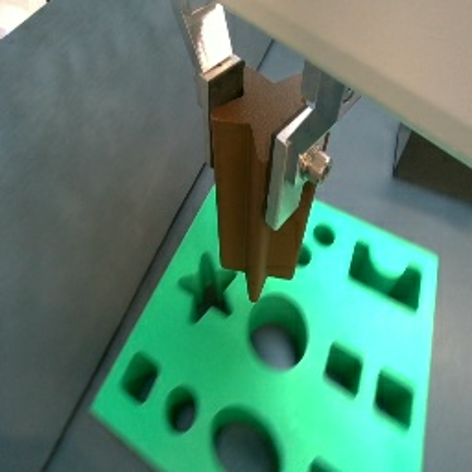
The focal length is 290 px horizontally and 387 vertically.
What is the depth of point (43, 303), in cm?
25.5
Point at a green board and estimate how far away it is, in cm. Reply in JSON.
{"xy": [356, 312], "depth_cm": 25.2}
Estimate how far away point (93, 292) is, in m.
0.284
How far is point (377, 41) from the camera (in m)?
0.061
